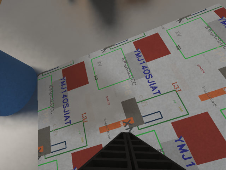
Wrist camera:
- the surface at (16, 156) ↔ the surface at (154, 105) distance: 187 millimeters
- the surface at (165, 18) vs the surface at (89, 105) closest: The surface at (89, 105)
- spatial distance the surface at (162, 58) to the surface at (27, 18): 303 millimeters
- the surface at (66, 40) ↔ the surface at (89, 105) distance: 131 millimeters
- farther of the surface at (66, 40) and the surface at (162, 58): The surface at (66, 40)
- distance camera to the surface at (154, 105): 125 millimeters
